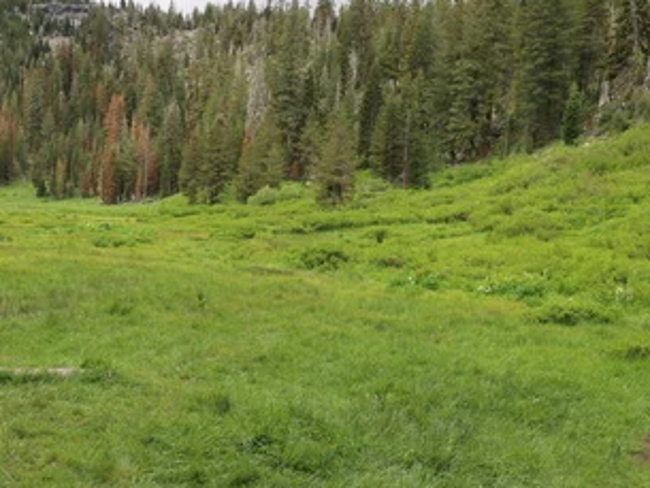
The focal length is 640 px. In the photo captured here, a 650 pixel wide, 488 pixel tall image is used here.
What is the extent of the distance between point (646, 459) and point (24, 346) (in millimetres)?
13115

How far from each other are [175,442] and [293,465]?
188 centimetres

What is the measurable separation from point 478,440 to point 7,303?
1463 centimetres

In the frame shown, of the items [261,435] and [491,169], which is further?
[491,169]

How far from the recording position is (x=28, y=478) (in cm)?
800

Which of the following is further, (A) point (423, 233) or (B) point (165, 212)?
(B) point (165, 212)

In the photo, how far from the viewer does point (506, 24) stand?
83845mm

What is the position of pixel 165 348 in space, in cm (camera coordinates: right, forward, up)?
(-401, 1552, -263)

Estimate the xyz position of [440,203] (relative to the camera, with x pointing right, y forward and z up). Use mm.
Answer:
(8409, 49457, 2865)

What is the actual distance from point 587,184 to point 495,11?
50.8 m

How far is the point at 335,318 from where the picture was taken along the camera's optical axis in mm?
19953

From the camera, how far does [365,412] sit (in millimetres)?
11994

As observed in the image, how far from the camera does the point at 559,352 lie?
1687 centimetres

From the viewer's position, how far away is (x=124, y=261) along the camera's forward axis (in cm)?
3098

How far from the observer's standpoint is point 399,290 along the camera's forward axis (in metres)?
25.6

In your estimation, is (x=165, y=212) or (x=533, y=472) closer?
(x=533, y=472)

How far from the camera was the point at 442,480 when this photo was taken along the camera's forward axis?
9569 mm

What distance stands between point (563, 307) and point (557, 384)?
726 centimetres

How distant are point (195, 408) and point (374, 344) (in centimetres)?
679

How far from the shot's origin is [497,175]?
56.6 m

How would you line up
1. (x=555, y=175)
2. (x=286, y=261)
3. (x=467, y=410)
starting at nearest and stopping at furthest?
(x=467, y=410)
(x=286, y=261)
(x=555, y=175)

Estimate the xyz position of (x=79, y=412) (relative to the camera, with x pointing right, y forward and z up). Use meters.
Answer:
(-4.31, 10.64, -2.96)

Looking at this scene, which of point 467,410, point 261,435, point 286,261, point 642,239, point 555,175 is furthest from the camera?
point 555,175
